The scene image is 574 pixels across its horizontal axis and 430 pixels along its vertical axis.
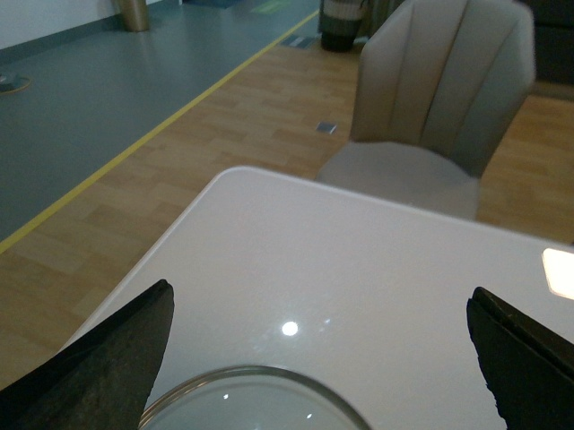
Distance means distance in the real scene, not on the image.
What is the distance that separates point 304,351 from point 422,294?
0.163 meters

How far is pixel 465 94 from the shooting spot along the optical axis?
109.3 centimetres

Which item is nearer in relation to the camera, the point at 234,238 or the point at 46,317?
the point at 234,238

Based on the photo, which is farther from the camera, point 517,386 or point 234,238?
point 234,238

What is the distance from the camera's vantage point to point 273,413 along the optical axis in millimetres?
305

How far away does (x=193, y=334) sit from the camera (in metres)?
0.365

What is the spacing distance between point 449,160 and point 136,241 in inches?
49.56

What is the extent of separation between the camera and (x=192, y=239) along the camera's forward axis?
46.7 cm

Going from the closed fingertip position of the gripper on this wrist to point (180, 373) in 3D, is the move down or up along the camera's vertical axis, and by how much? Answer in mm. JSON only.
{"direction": "down", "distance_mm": 121}

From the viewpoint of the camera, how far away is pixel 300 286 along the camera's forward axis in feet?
1.384

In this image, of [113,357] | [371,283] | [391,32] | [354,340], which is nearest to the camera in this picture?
[113,357]

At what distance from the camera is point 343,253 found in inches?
18.28

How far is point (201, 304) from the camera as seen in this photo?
39.4cm

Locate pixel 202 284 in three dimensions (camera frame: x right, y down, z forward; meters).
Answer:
(-0.097, 0.074, 0.415)

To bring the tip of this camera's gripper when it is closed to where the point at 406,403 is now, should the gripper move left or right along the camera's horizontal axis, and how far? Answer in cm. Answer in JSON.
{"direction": "right", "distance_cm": 10.1}

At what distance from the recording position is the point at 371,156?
1.197 meters

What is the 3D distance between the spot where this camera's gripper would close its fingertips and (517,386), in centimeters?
5.1

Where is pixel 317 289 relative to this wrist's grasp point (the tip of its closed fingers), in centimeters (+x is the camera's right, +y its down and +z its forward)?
(2.7, 6.0, 31.7)

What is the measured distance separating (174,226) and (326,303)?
0.227m

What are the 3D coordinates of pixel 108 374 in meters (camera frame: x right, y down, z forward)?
(-0.035, 0.031, 0.070)

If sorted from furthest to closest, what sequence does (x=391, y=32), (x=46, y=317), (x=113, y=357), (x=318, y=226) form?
(x=46, y=317) > (x=391, y=32) > (x=318, y=226) > (x=113, y=357)

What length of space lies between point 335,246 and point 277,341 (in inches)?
6.22

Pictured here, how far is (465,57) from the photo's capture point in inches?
41.86

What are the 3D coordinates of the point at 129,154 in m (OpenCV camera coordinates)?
(-0.874, -0.367, 1.990)

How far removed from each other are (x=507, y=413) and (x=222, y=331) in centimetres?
31.6

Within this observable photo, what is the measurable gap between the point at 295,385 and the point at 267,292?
0.378 feet

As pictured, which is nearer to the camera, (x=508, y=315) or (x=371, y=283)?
(x=508, y=315)
